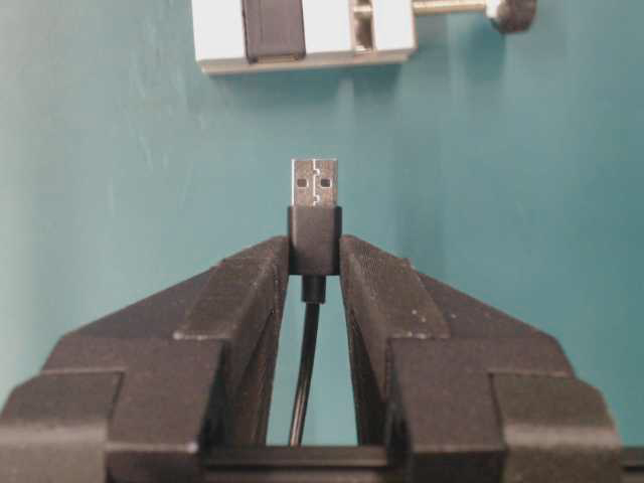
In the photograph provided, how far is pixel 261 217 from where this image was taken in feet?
0.665

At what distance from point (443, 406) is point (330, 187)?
0.102 m

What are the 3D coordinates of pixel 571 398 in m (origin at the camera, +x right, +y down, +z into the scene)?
(0.028, 0.016, 0.072)

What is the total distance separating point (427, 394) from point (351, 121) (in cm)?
14.4

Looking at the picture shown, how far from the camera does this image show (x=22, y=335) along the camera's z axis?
7.80 inches

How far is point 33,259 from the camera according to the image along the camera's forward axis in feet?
0.651

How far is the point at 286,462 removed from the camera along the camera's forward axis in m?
0.072

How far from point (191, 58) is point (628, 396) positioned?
0.576 feet

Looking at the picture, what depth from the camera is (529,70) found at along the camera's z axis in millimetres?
209

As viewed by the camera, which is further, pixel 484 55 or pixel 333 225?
pixel 484 55

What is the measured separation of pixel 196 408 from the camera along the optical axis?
0.070m

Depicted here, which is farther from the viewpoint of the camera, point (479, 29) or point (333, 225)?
point (479, 29)

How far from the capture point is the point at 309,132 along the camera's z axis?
204 mm

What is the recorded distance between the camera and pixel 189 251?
7.92 inches

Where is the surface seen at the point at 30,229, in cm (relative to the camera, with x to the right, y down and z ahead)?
(-8.7, -0.6, 19.8)

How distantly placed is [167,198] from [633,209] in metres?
0.149
